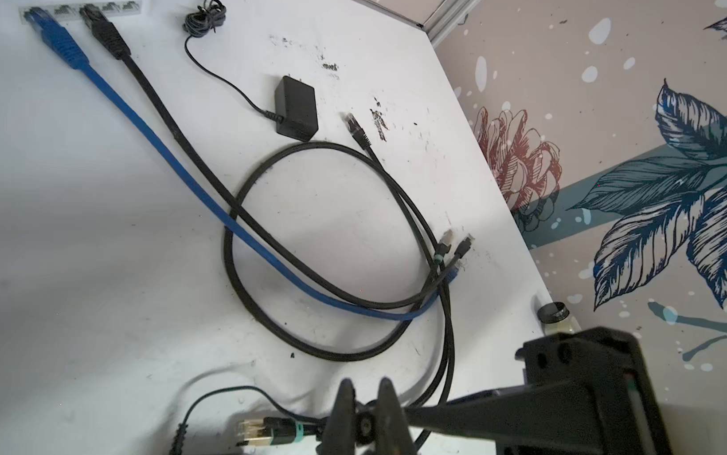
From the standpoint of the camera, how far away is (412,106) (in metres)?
0.483

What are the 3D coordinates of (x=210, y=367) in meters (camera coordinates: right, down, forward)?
(-0.099, 0.084, 0.194)

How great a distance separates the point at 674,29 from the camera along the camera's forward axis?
434 mm

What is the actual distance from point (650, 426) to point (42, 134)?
330 millimetres

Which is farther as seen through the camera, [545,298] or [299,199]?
[545,298]

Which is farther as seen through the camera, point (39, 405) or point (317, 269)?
point (317, 269)

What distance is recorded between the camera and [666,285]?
50.2cm

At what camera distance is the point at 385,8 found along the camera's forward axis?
58.5 centimetres

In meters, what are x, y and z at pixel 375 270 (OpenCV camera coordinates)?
(0.012, 0.041, 0.312)

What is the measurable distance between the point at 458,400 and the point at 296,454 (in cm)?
13.2

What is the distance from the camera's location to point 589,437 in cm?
10.5

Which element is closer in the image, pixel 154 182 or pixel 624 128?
pixel 154 182

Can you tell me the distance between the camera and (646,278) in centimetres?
51.9

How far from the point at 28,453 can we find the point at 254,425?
0.332 feet

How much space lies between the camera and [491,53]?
0.616 metres

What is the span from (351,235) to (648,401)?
23.4 centimetres

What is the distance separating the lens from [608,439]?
10.4cm
